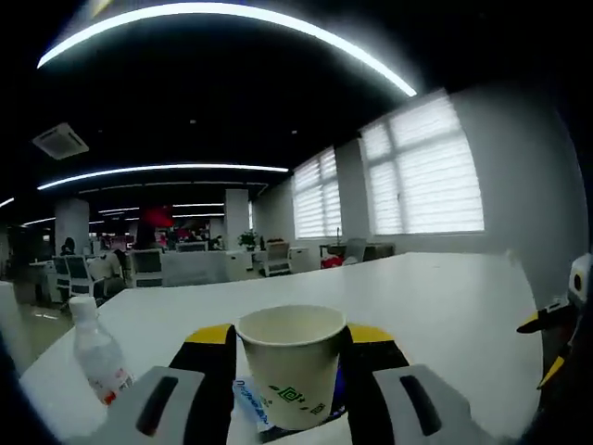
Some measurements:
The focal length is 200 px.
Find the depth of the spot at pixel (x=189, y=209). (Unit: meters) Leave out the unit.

4.777

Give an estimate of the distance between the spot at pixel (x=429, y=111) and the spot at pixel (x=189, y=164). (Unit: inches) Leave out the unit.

163.0

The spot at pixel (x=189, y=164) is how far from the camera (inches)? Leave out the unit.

131.1

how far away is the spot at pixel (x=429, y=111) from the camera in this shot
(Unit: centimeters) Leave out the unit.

162.8

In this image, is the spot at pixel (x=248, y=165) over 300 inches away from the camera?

No.

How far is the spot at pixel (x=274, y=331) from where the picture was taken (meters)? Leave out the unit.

0.128

